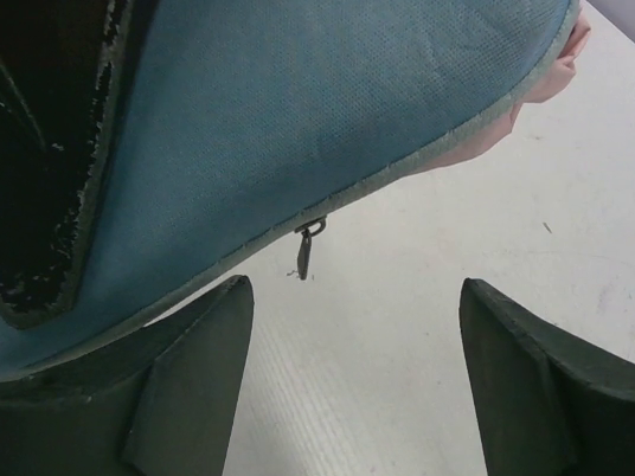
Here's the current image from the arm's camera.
> What depth would a depth sensor at the camera report for pixel (x=557, y=129)?
A. 1061 mm B. 539 mm
B
> What depth would a depth sensor at the camera report for pixel (x=524, y=50)?
A. 26 mm B. 98 mm C. 51 mm
B
> What depth would a depth sensor at the camera report for pixel (x=479, y=449)?
A. 594 mm B. 328 mm C. 181 mm D. 100 mm
B
